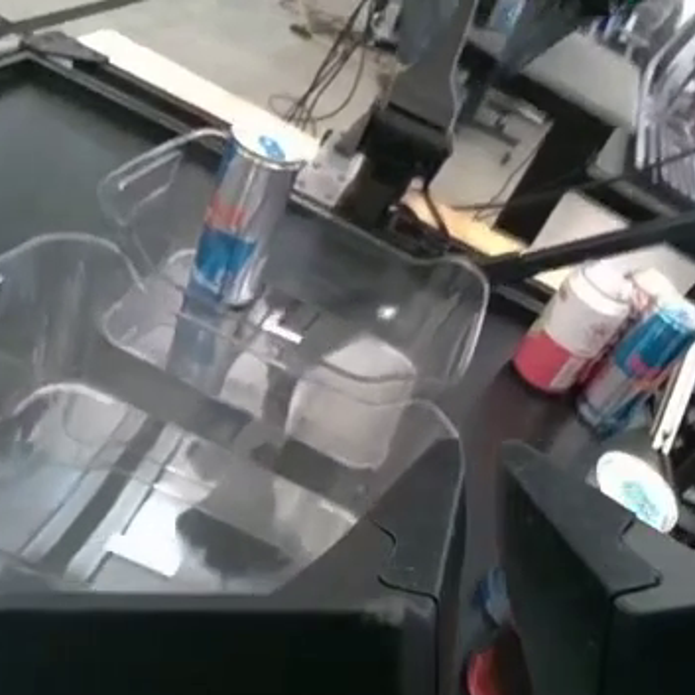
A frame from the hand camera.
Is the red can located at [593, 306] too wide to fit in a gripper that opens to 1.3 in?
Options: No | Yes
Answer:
Yes
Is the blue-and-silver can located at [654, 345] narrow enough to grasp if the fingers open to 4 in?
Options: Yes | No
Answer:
Yes
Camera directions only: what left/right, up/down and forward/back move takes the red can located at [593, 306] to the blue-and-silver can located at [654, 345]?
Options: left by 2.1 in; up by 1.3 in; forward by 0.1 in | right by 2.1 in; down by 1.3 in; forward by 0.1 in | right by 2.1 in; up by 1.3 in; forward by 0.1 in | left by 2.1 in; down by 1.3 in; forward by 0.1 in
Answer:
right by 2.1 in; down by 1.3 in; forward by 0.1 in
